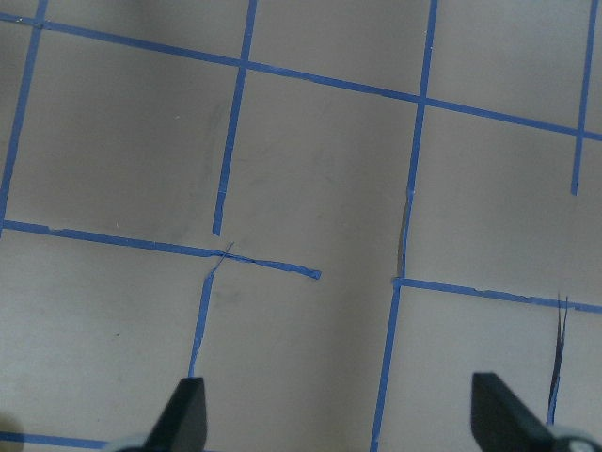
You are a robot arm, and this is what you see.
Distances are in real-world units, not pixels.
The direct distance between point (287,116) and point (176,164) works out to 14.9 centimetres.
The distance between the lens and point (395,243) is 56.4 centimetres.
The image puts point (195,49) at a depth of 53.4 centimetres.
